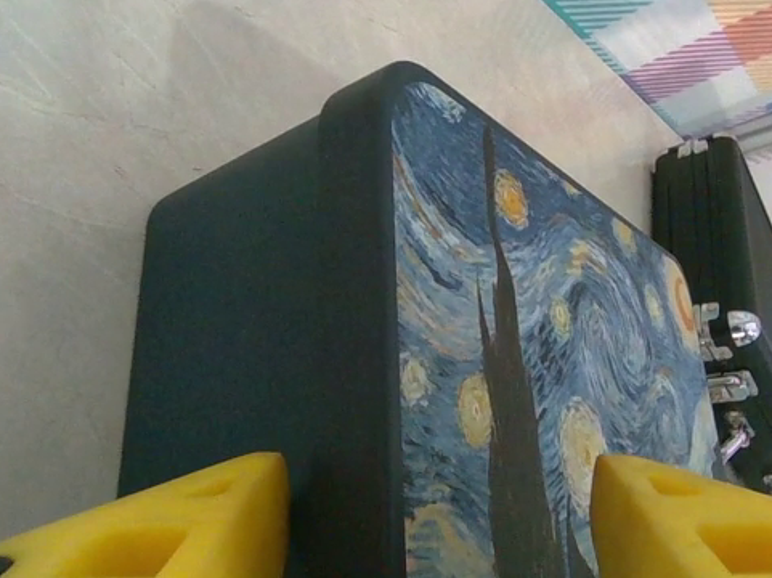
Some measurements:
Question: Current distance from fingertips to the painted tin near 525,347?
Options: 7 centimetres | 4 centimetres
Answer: 4 centimetres

